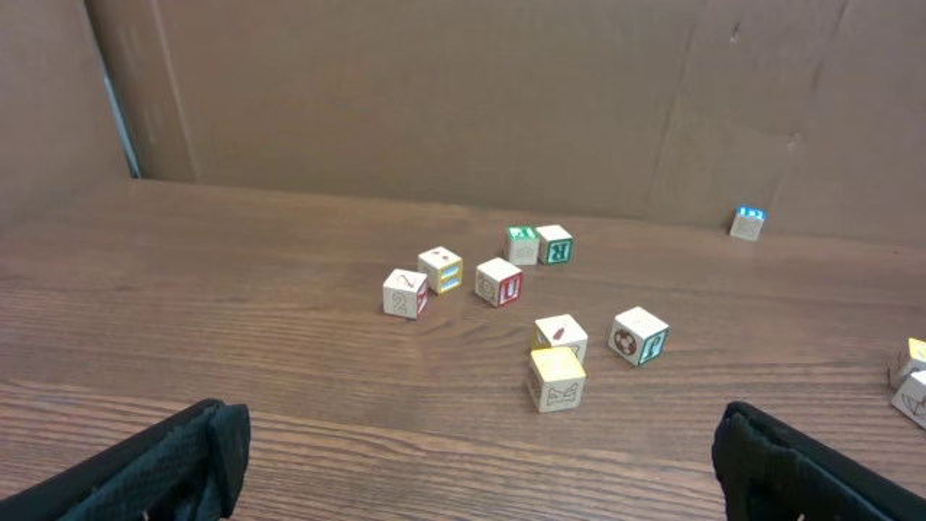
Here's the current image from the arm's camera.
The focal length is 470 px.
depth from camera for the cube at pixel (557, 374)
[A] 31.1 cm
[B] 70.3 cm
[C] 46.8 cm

A

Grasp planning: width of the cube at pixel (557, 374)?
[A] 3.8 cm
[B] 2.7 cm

A

